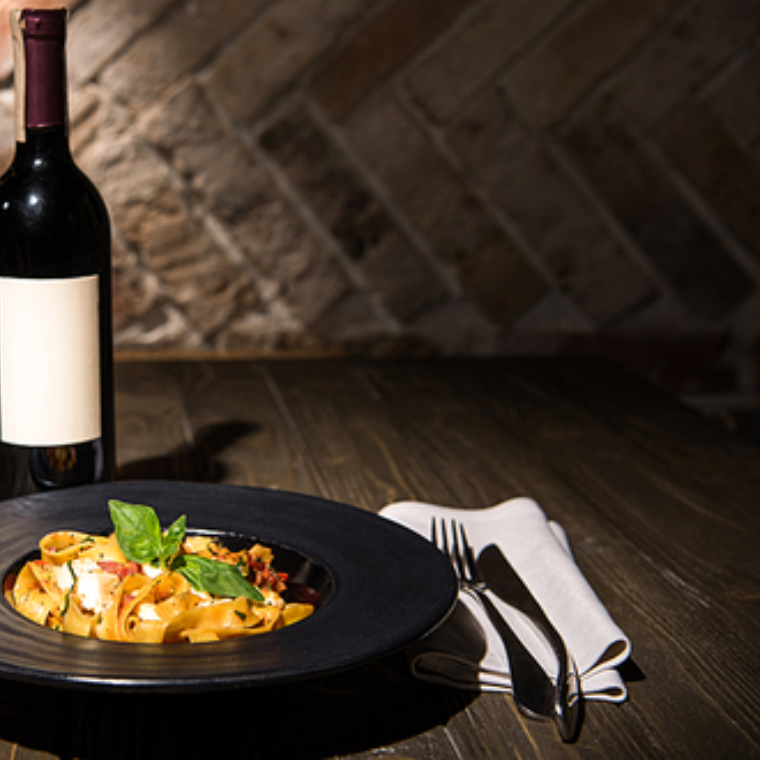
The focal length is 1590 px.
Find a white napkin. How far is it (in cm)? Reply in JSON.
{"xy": [549, 588], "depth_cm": 85.8}
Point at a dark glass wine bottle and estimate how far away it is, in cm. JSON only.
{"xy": [47, 291], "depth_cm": 92.4}
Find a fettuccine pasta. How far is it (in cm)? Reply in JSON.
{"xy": [146, 593], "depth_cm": 77.9}
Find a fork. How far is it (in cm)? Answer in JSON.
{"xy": [517, 652], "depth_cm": 80.2}
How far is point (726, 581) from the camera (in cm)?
93.5
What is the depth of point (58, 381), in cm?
93.3
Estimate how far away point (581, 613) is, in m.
0.821
